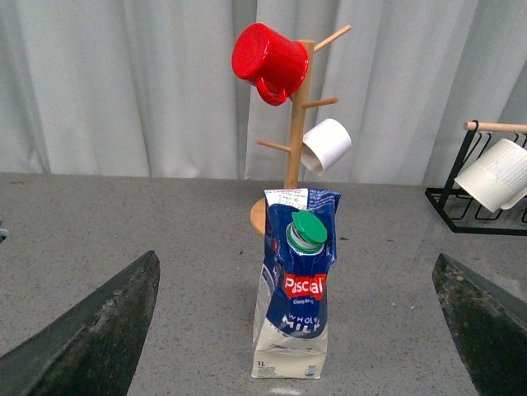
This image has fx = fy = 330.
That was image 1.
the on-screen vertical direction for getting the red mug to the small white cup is down
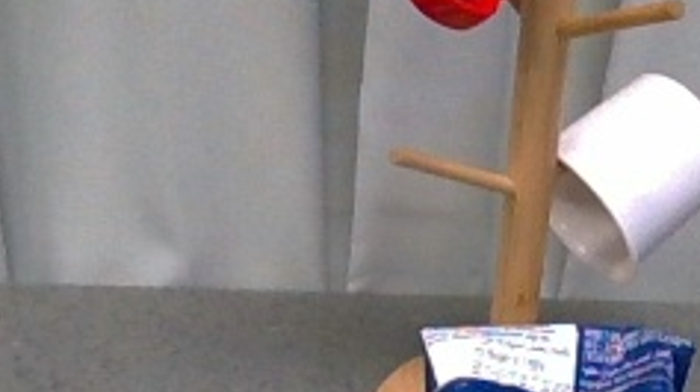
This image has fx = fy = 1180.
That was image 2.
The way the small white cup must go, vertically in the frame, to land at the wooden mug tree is up.
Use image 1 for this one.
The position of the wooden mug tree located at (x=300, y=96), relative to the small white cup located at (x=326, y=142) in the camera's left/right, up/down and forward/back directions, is 1.8 inches to the left, 2.1 inches up and 1.9 inches back.
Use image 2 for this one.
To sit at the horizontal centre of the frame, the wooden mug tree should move left.
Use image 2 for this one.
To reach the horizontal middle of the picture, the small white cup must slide left.
